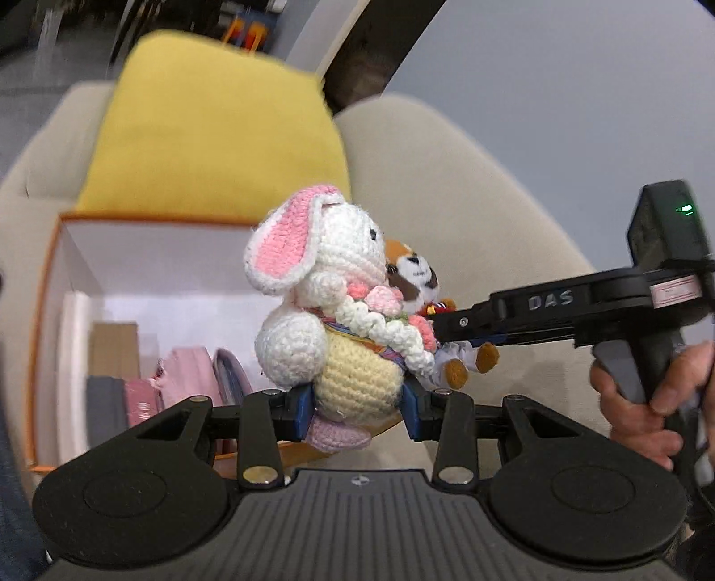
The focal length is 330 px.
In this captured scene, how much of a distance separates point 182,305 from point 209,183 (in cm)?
15.6

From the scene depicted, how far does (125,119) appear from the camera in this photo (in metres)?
0.308

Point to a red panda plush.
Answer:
(415, 279)

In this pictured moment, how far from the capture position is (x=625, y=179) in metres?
0.453

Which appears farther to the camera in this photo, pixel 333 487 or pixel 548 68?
pixel 548 68

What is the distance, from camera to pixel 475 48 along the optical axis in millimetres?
671

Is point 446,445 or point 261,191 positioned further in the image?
point 261,191

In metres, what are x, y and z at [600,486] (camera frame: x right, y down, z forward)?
(0.049, 0.038, 0.046)

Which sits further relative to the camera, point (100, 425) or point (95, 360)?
point (95, 360)

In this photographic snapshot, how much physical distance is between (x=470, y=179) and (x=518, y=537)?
20.10 inches

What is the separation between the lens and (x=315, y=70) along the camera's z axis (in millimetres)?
1634

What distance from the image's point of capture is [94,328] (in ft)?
0.701

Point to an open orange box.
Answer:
(42, 313)

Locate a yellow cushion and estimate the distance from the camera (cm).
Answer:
[210,129], 37.1 cm

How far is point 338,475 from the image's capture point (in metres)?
0.061

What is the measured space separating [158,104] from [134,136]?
0.204 ft

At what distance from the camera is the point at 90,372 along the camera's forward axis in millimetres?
189

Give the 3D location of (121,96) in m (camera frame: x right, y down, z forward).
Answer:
(-0.335, -0.287, 0.308)

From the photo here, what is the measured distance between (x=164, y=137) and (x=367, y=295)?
1.275 ft

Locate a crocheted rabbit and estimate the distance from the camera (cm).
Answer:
[332, 304], 12.1 cm

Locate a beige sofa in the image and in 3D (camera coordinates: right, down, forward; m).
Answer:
(447, 188), at (0.136, -0.177, 0.487)

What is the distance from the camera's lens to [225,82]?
394 millimetres
